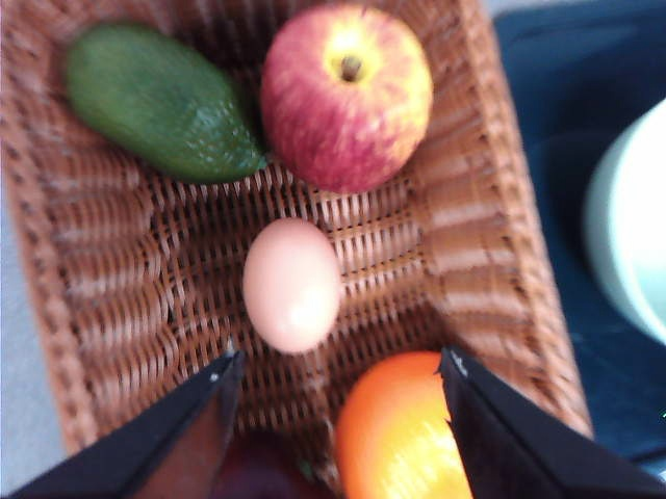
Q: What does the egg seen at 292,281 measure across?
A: 4.2 centimeters
